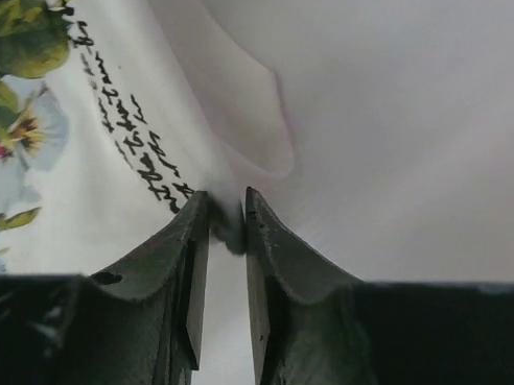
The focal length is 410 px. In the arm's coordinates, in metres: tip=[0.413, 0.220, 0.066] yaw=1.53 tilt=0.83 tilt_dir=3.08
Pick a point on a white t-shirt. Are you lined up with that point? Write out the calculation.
White t-shirt: at (113, 172)
Going straight down, the gripper lands at: (227, 199)
Gap right in the picture ≈ -0.045 m
Gap up in the picture ≈ 0.007 m
Picture right, in the arm's axes = (cos(yaw), sin(yaw)) = (cos(1.53), sin(1.53)) = (0.041, 0.999)
Picture up, in the arm's axes = (-sin(yaw), cos(yaw)) = (-0.999, 0.041)
Move = gap right × picture right + gap up × picture up = -0.045 × (0.041, 0.999) + 0.007 × (-0.999, 0.041) = (-0.009, -0.045) m
New position = tip + move = (0.413, 0.220) + (-0.009, -0.045) = (0.404, 0.175) m
Length of the move = √((-0.009)² + (-0.045)²) = 0.046 m
Lined up (within 0.02 m)? 0.046 ≥ 0.02, so no
